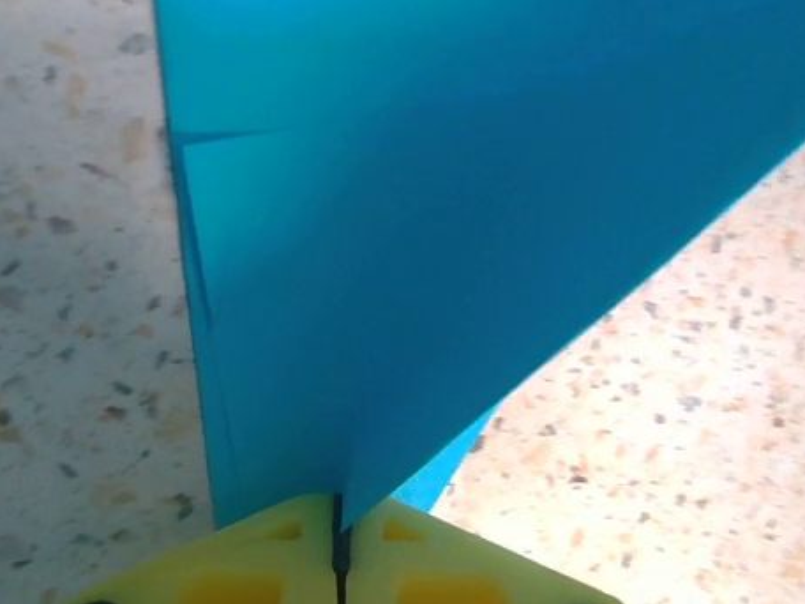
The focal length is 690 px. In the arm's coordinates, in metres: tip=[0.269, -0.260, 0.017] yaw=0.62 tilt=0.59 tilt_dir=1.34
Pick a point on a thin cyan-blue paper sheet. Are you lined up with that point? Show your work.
Thin cyan-blue paper sheet: at (468, 85)
Where the gripper would land: (322, 511)
Gap right in the picture ≈ 0.023 m
Gap up in the picture ≈ 0.061 m
Picture right, in the arm's axes = (cos(yaw), sin(yaw)) = (cos(0.62), sin(0.62)) = (0.814, 0.581)
Picture up, in the arm's axes = (-sin(yaw), cos(yaw)) = (-0.581, 0.814)
Move = gap right * picture right + gap up * picture up = 0.023 * (0.814, 0.581) + 0.061 * (-0.581, 0.814) = (-0.017, 0.063) m
Goal = tip + move = (0.269, -0.260) + (-0.017, 0.063) = (0.252, -0.197) m
Distance to move = sqrt((-0.017)^2 + 0.063^2) = 0.065 m
Lined up (within 0.02 m)? 0.065 >= 0.02, so no
